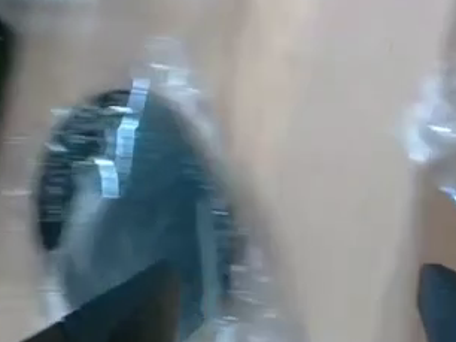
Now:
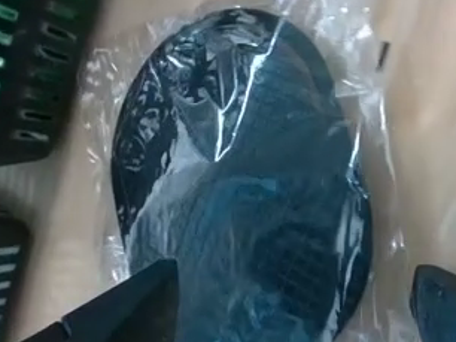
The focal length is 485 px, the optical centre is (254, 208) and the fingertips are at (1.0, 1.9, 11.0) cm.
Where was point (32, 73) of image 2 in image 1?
out of view
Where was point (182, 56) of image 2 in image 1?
[74, 131]
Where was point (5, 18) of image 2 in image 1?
out of view
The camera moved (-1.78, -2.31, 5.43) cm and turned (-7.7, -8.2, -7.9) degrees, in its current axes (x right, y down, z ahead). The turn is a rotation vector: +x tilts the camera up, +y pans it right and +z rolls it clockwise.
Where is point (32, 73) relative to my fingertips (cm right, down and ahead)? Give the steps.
Match in image 1: out of view, so can't triangulate
Estimated depth ≈ 15.3 cm
Right of the camera = (x - centre x) · depth / focal length = (32 - 254) · 15.3 / 485 = -7.0 cm
Down from the camera = (y - centre y) · depth / focal length = (73 - 208) · 15.3 / 485 = -4.3 cm
From the fingertips = (right, down, depth) - fingertips = (-7.0, -4.3, 15.3) - (1.0, 1.9, 11.0) = (-8.0, -6.2, 4.3) cm
Would closing now pinch that exact spot? no
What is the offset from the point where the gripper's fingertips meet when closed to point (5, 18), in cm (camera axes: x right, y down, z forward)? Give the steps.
Match in image 1: out of view, so can't triangulate
Estimated depth ≈ 13.8 cm
Right of the camera = (x - centre x) · depth / focal length = (5 - 254) · 13.8 / 485 = -7.1 cm
Down from the camera = (y - centre y) · depth / focal length = (18 - 208) · 13.8 / 485 = -5.4 cm
From the fingertips = (right, down, depth) - fingertips = (-7.1, -5.4, 13.8) - (1.0, 1.9, 11.0) = (-8.1, -7.3, 2.8) cm
Would closing now pinch that exact spot? no
